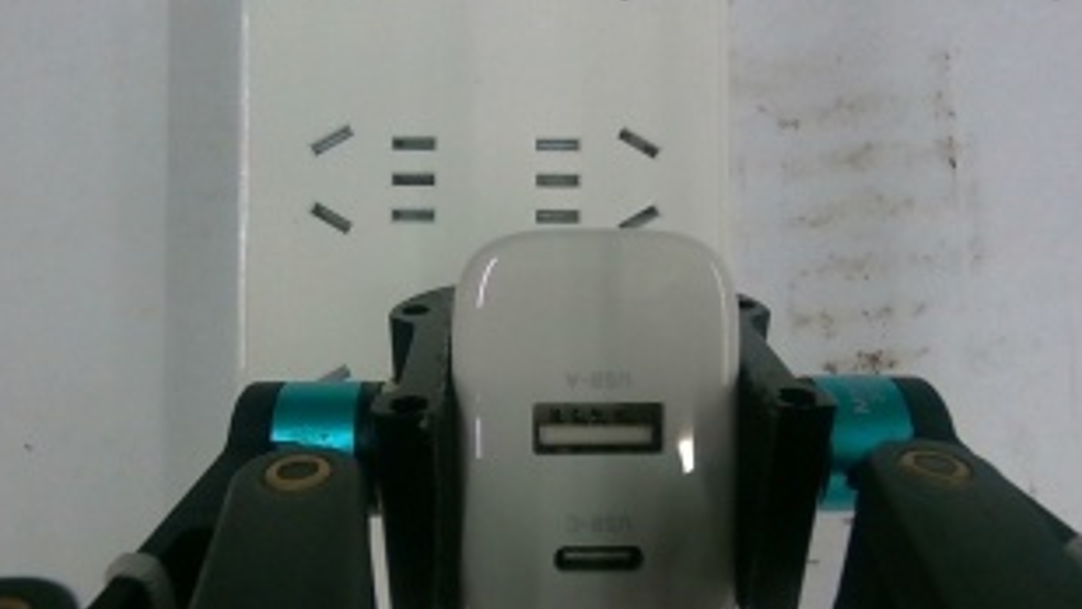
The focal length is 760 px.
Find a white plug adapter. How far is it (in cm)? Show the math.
Location: (597, 313)
Opposite edges: (463, 472), (733, 472)
Apparent span = 733 - 463 = 270 px
Real span ≈ 3.3 cm
Distance = focal length × real span / apparent span = 760 × 3.3 / 270 = 9.3 cm
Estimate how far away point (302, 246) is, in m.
0.13
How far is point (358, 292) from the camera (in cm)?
13.1
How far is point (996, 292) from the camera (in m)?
0.17
